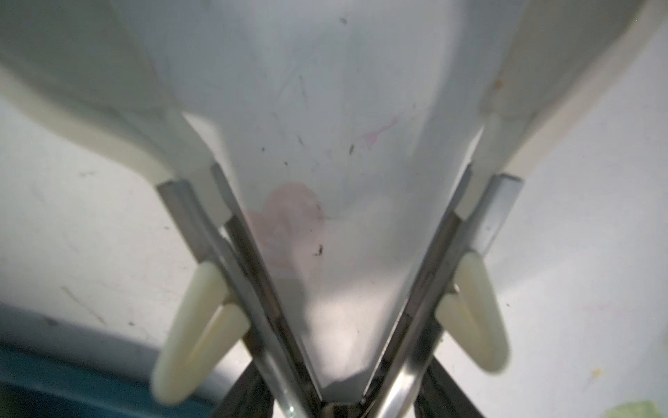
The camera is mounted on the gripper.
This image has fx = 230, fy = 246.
Say the depth of point 88,210. (Unit: millimeters)
72
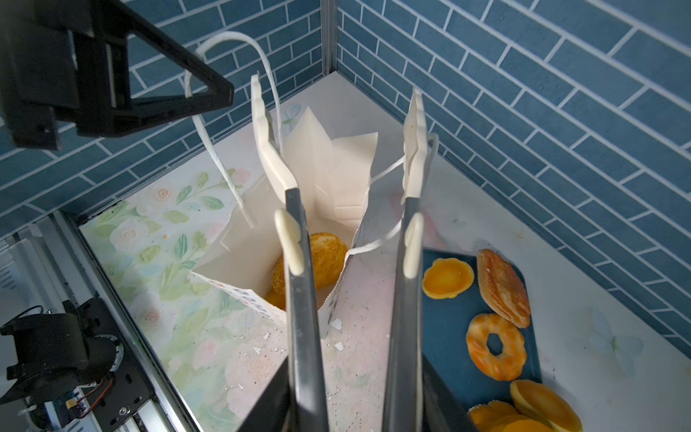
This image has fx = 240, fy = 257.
Say the depth of point 135,315. (Unit: millimeters)
437
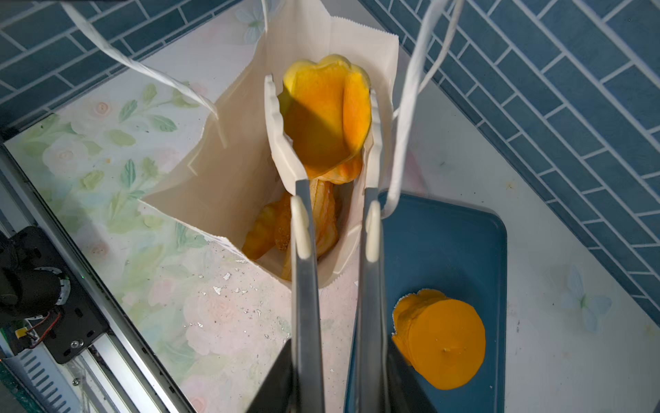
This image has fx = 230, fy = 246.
Say the depth of point 98,94. (Unit: millimeters)
434
